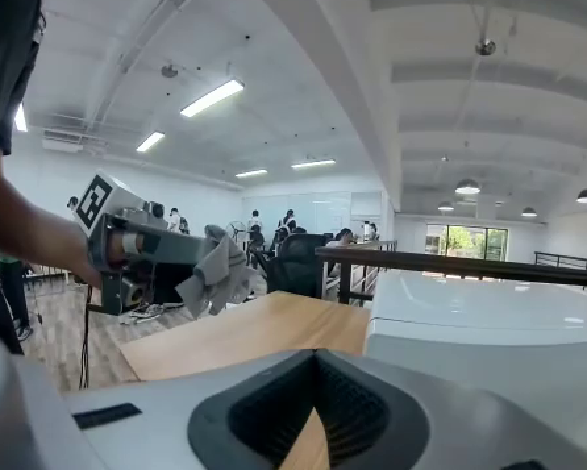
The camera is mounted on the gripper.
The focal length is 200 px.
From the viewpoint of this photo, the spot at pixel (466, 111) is 107.5 in away.
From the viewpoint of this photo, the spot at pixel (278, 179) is 250.4 in away.
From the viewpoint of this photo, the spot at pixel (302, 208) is 239.6 in away.
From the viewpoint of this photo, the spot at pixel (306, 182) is 241.1 in away.
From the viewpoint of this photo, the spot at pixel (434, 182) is 225.2 in away.
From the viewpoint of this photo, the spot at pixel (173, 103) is 140.2 in away.
